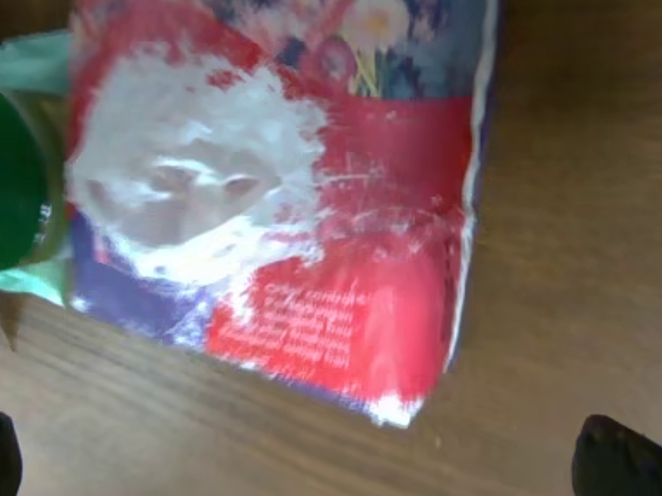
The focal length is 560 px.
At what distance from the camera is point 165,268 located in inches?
5.94

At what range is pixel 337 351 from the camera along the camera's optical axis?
0.141 meters

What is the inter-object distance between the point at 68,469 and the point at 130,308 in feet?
0.624

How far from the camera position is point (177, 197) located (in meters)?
0.140

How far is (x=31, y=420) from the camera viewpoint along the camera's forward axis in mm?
320

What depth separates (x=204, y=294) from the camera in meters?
0.148

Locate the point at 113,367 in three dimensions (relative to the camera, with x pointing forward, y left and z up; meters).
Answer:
(0.274, 0.109, -0.060)

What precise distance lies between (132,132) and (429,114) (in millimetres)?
75

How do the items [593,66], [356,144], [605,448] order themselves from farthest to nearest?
[593,66]
[356,144]
[605,448]

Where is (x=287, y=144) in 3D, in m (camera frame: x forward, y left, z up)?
(0.131, 0.010, 0.024)

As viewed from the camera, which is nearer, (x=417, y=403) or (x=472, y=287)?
(x=417, y=403)

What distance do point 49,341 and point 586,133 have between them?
278mm

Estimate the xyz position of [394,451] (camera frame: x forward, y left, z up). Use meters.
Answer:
(0.202, -0.022, -0.072)

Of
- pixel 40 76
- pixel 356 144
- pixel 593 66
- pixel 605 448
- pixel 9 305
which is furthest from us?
pixel 9 305

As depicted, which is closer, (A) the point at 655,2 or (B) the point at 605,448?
(B) the point at 605,448

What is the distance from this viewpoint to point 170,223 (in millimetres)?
142

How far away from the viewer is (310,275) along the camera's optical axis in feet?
0.442

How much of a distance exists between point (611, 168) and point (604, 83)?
23 millimetres

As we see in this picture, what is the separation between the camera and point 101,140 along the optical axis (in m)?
0.147

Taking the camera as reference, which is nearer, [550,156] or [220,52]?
[220,52]

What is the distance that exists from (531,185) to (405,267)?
59 mm

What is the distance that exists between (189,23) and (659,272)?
13.9 centimetres

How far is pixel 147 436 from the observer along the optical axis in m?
0.269
